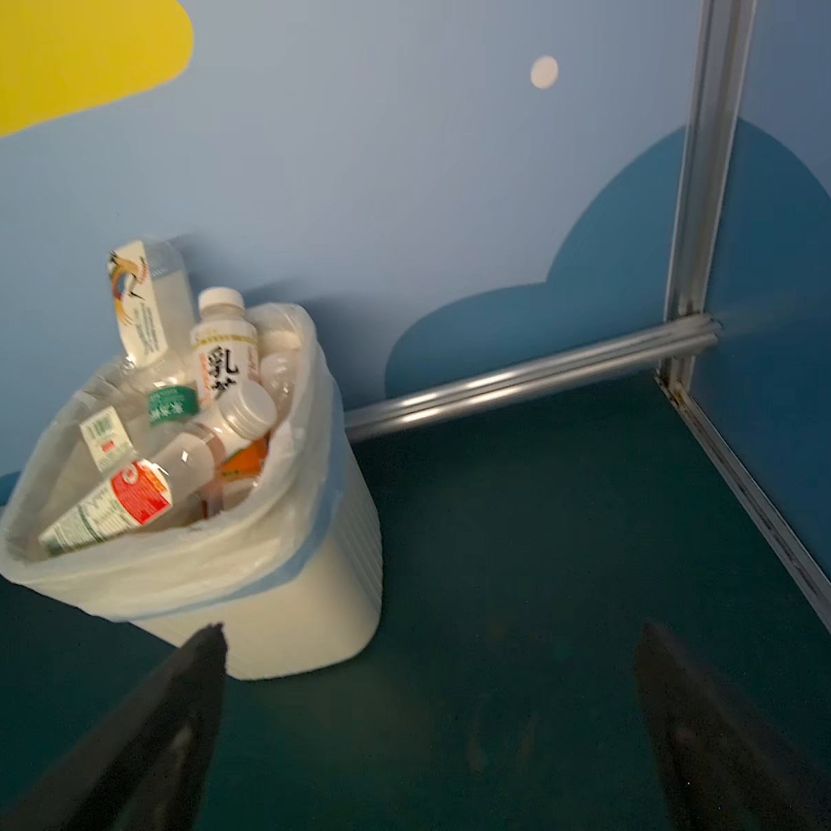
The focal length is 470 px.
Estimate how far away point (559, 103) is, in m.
0.451
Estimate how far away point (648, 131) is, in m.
0.476
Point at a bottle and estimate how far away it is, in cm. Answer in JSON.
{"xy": [222, 338], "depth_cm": 42.4}
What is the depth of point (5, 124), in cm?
41.6
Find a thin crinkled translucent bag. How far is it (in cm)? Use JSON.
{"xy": [149, 573], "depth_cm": 31.5}
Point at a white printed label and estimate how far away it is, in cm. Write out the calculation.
Position in the image: (130, 272)
Endpoints: (123, 246), (149, 364)
Size in the image = √((149 - 123)² + (364 - 246)²) = 121 px
Real size ≈ 10.9 cm
Distance from the camera = focal length × real size / size in the image = 470 × 10.9 / 121 = 42.3 cm
